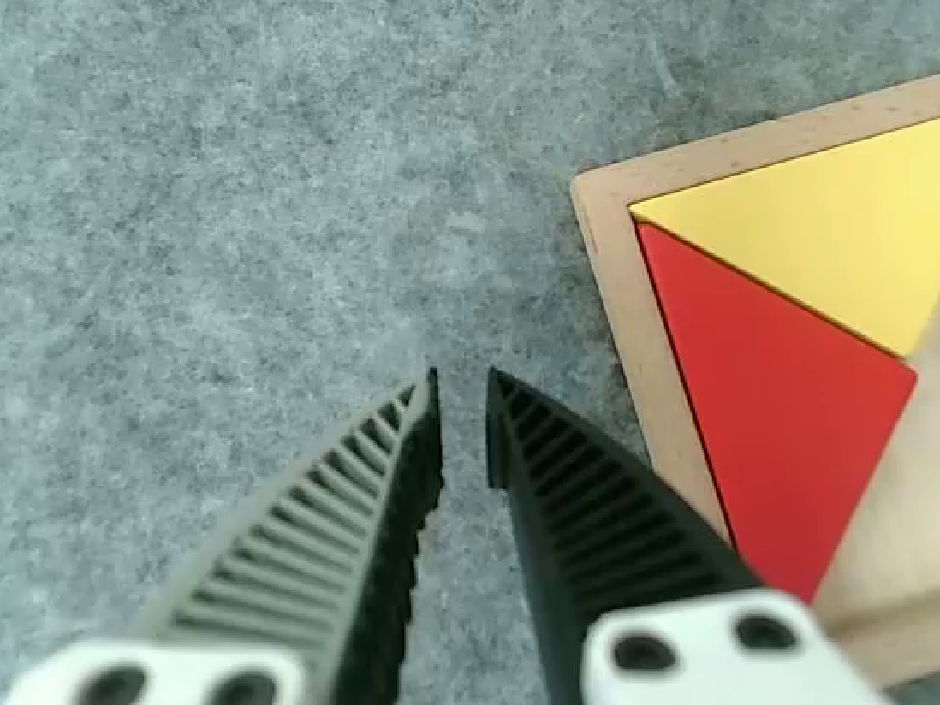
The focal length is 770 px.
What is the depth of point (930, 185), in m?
0.17
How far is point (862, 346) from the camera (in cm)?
16.7
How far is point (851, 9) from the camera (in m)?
0.19
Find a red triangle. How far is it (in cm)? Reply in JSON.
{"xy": [797, 401], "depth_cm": 16.6}
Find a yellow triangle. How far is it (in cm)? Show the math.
Pixel: (858, 226)
Opposite edges: (830, 150), (886, 348)
Size in the image = sqrt((886 - 830)**2 + (348 - 150)**2) = 206 px
Real size ~ 4.6 cm
Distance from the camera = focal length * real size / size in the image = 770 * 4.6 / 206 = 17.2 cm
